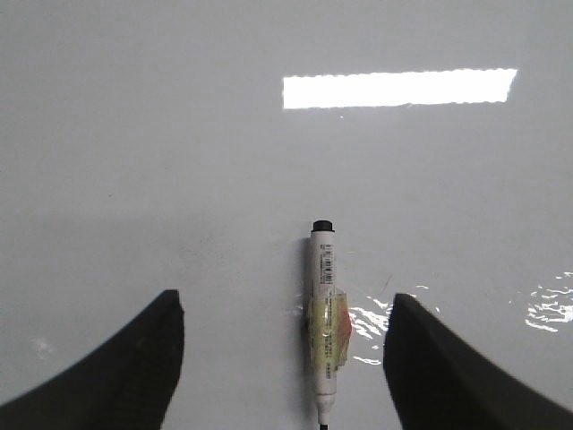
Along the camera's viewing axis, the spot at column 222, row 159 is 12.3 inches out.
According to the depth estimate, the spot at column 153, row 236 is 11.8 inches from the camera.
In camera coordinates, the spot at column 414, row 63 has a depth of 13.3 inches.
